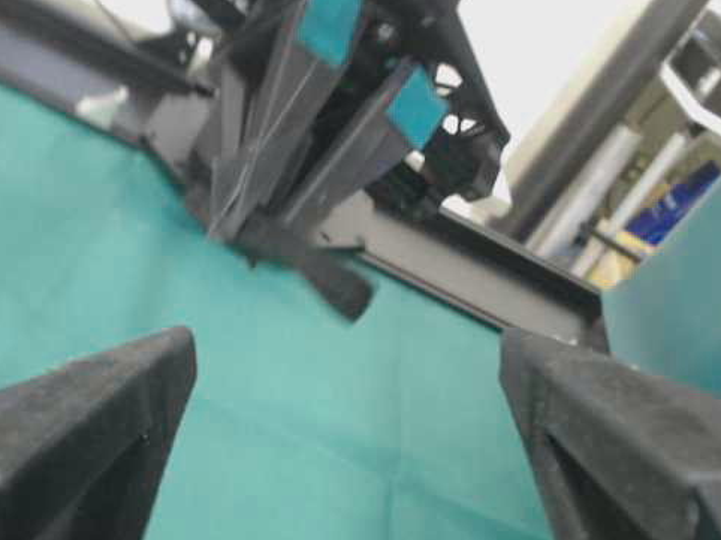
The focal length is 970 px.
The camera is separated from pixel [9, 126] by 76 cm.
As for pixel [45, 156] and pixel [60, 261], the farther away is pixel [45, 156].
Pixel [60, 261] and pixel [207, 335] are 11 cm apart.
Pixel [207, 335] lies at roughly 66 cm from the camera.
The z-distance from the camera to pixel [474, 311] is 88 cm.
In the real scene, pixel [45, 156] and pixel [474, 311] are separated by 39 cm, point to point.
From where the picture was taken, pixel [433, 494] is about 64 cm away.
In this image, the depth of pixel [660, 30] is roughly 256 cm.
